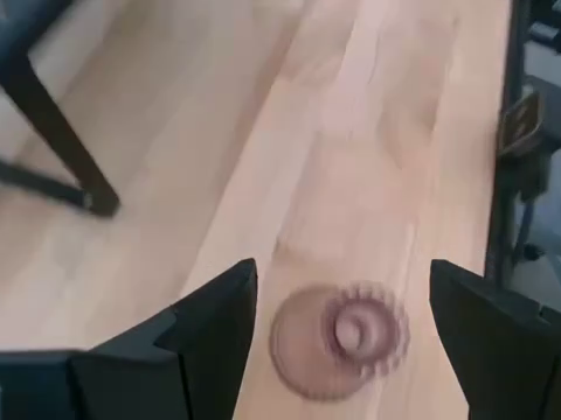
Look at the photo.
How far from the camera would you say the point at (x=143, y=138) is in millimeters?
283mm.
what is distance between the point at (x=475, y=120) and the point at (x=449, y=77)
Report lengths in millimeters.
49mm or so.
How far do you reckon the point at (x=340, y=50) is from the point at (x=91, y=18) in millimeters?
~208mm
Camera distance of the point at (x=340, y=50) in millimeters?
Looks like 336mm.
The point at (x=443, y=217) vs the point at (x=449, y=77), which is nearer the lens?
It's the point at (x=443, y=217).
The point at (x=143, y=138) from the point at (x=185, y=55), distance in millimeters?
Close to 84mm.
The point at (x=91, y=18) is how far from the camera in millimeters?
That's 319mm.
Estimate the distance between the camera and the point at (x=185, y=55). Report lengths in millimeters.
Estimated at 316mm.
